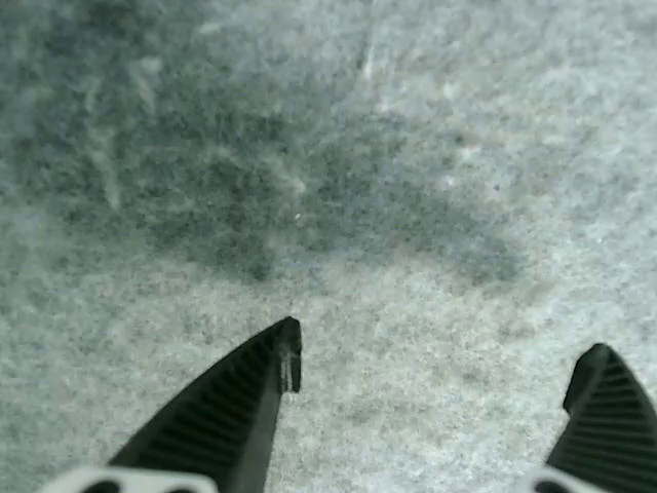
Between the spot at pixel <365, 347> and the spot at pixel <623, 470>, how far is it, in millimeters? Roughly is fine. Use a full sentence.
Going straight from the spot at pixel <623, 470> to the spot at pixel <365, 347> covers 74 millimeters.
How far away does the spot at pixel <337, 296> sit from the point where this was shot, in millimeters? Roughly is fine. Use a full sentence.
In this image, the depth of the spot at pixel <337, 296> is roughly 133 millimeters.
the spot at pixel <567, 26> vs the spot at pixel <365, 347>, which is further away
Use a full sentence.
Between the spot at pixel <567, 26> and the spot at pixel <365, 347>, the one lying at greater depth is the spot at pixel <365, 347>.
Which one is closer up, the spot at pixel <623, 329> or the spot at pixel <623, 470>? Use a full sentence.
For the spot at pixel <623, 329> versus the spot at pixel <623, 470>, closer to the camera is the spot at pixel <623, 470>.
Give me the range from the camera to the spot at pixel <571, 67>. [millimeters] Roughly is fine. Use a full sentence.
Relative to the camera, the spot at pixel <571, 67> sits at a depth of 118 millimeters.
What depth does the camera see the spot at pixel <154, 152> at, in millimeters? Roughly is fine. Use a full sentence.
The z-distance from the camera to the spot at pixel <154, 152> is 121 millimeters.
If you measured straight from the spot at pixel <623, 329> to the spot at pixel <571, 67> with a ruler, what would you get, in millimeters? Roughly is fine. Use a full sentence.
The estimated distance from the spot at pixel <571, 67> to the spot at pixel <623, 329> is 76 millimeters.
